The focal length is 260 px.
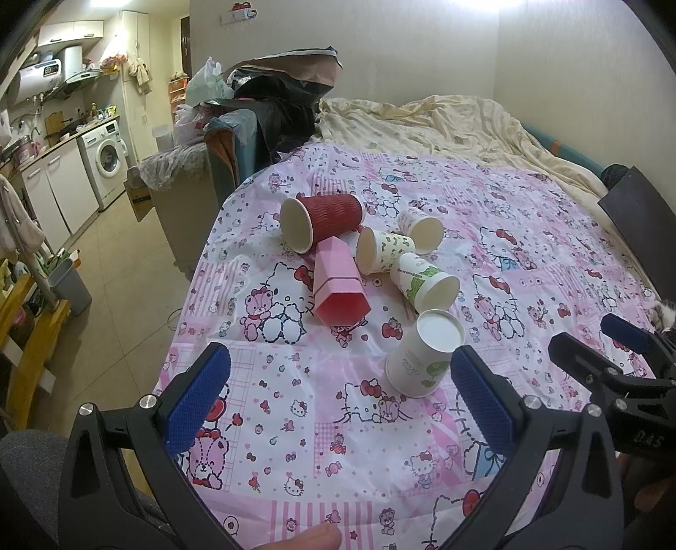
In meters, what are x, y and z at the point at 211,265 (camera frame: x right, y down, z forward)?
(-0.209, -0.009, 0.390)

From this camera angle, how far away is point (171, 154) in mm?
619

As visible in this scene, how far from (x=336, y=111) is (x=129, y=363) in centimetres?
162.1

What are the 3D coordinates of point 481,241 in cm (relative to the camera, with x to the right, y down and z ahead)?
(29.4, -6.1, 48.0)

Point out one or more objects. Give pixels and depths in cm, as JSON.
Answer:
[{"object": "red cup", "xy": [330, 220], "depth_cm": 38.5}, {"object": "pink cartoon-print cloth", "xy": [527, 220], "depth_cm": 54.7}, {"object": "white cup", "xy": [422, 360], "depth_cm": 22.2}, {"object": "patterned cup", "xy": [382, 253], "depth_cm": 35.2}, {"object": "pink cup", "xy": [338, 283], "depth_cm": 30.1}, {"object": "green-print cup", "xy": [422, 285], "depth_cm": 30.6}]

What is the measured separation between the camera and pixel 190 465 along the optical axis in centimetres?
16.0

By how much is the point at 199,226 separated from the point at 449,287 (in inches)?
30.93

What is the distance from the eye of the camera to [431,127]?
1216mm

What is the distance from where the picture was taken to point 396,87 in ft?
4.39

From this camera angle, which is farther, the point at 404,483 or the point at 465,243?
the point at 465,243

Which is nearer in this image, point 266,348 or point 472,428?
point 472,428

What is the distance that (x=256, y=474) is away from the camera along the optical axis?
0.17 m

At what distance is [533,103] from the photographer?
1.03m

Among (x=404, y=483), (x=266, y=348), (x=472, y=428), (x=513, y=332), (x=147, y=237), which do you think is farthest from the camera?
(x=147, y=237)

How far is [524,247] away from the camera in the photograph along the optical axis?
0.46 metres

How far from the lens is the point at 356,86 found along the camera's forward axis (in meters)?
1.35

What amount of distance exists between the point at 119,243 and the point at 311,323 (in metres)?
1.72

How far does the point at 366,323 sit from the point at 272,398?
0.502 feet
